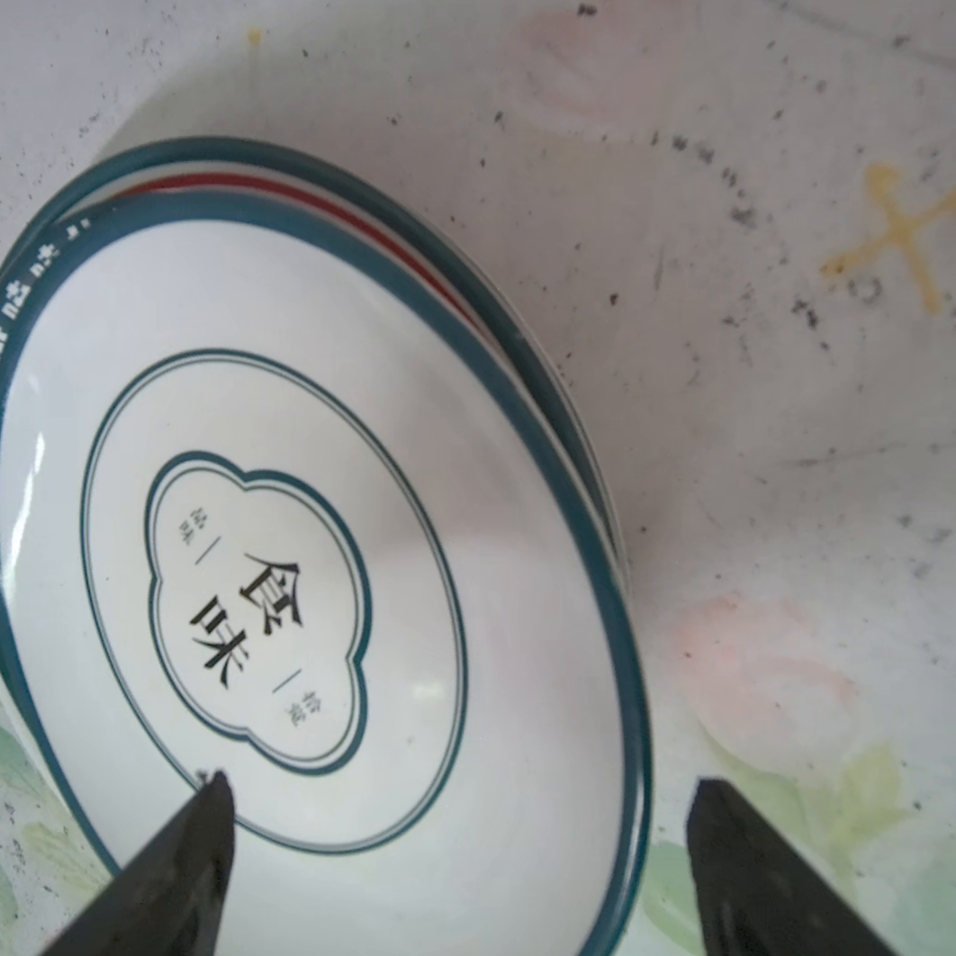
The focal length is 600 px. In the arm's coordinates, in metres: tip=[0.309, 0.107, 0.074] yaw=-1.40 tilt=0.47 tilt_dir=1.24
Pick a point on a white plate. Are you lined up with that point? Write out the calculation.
White plate: pixel (278, 526)
Going straight down, the gripper lands at: (516, 707)
Offset right in the picture ≈ -0.061 m
Offset up in the picture ≈ 0.026 m
Picture right, in the arm's axes = (cos(yaw), sin(yaw)) = (cos(-1.40), sin(-1.40)) = (0.170, -0.985)
Picture up, in the arm's axes = (-sin(yaw), cos(yaw)) = (0.985, 0.170)
Move = offset right × picture right + offset up × picture up = -0.061 × (0.170, -0.985) + 0.026 × (0.985, 0.170) = (0.015, 0.065) m
New position = tip + move = (0.309, 0.107) + (0.015, 0.065) = (0.324, 0.172) m
Distance to move = √(0.015² + 0.065²) = 0.067 m
Lined up (within 0.02 m)? 0.067 ≥ 0.02, so no
